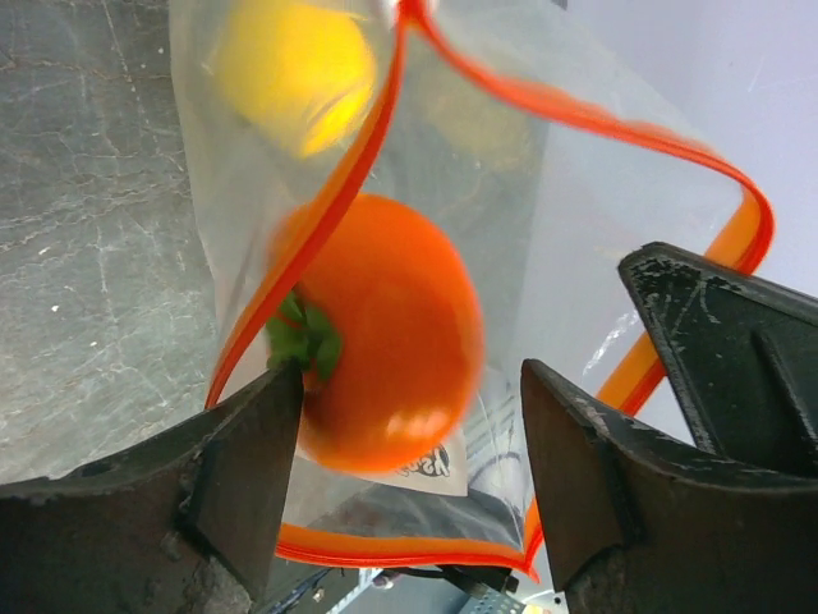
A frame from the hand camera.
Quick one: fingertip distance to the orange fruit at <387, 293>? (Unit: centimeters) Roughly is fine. 3cm.
